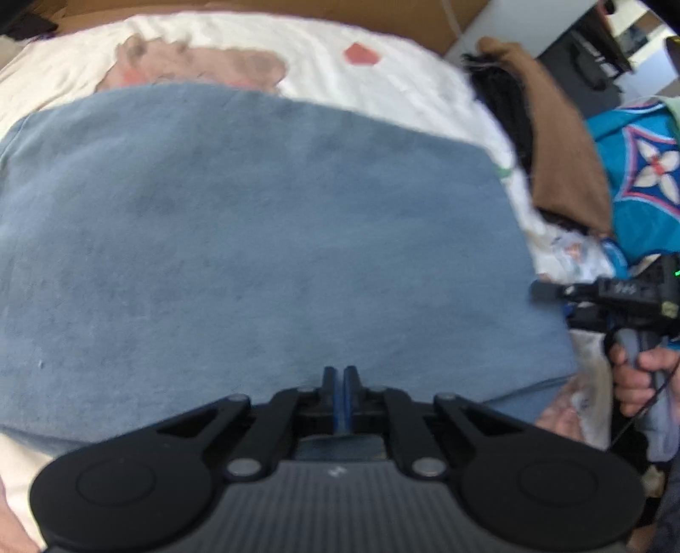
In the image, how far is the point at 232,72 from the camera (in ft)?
0.816

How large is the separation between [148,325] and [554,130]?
49.9cm

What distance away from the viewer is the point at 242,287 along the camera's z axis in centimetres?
16.8

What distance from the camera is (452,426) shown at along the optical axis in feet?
0.260

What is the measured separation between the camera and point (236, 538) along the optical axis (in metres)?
0.039

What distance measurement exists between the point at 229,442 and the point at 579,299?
0.946 feet

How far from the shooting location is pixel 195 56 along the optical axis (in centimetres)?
23.8

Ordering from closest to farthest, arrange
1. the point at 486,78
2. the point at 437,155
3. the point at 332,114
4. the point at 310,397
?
the point at 310,397, the point at 332,114, the point at 437,155, the point at 486,78

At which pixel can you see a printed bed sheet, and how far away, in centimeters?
(382, 81), 33.4 centimeters

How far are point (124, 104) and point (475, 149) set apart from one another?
334mm

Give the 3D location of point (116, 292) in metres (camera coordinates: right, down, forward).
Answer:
(-0.116, -0.005, 0.134)

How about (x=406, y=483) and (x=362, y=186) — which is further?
(x=362, y=186)

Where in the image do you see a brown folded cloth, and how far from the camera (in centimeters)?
[561,139], 32.5 centimeters

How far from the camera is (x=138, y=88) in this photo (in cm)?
14.6

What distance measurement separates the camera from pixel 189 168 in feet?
0.545

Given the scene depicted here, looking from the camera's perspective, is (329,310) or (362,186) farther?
(362,186)

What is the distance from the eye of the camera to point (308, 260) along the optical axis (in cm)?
19.1

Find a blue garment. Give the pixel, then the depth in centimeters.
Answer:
(263,255), 17.9 centimeters

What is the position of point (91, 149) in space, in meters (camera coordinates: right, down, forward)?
(-0.155, -0.095, 0.134)

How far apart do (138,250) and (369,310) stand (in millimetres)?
141

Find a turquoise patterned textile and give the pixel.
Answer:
[638, 178]
